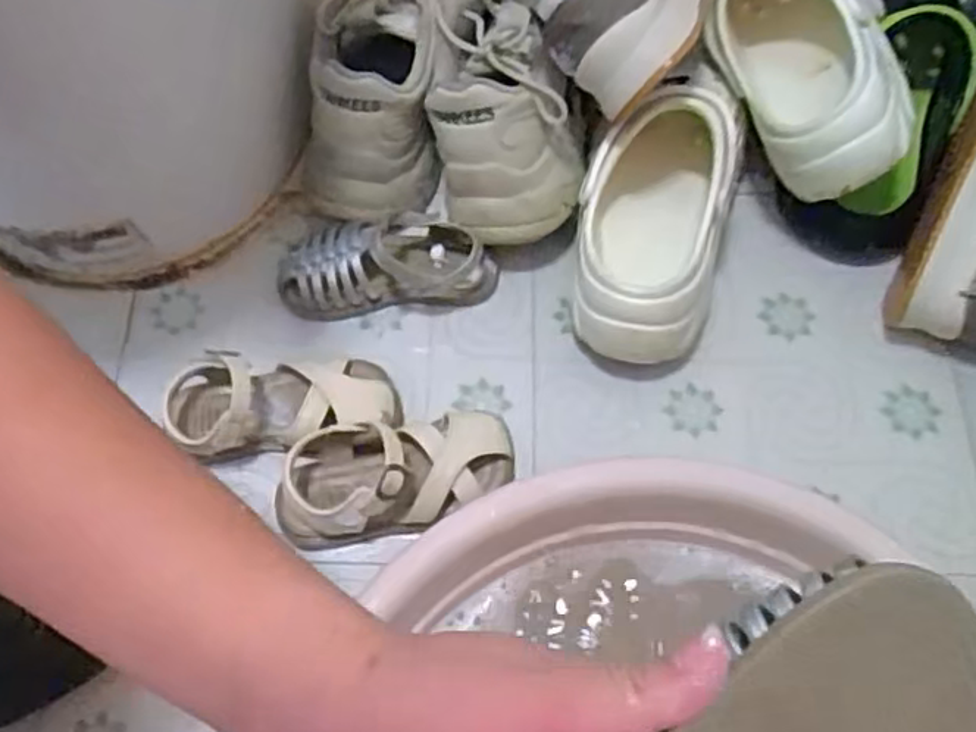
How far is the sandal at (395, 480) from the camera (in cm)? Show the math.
Edge pixels: (274, 497), (514, 453)
Real span: about 15.8 cm
Apparent span = sqrt((514 - 274)^2 + (497 - 453)^2) = 244 px
Focal length: about 890 px
Distance from the camera = focal length * real span / apparent span = 890 * 15.8 / 244 = 57.6 cm
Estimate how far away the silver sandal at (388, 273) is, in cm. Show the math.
Edge pixels: (277, 286), (496, 262)
Real span: about 16.1 cm
Apparent span = sqrt((496 - 277)^2 + (286 - 262)^2) = 220 px
Distance from the camera = focal length * real span / apparent span = 890 * 16.1 / 220 = 65.1 cm
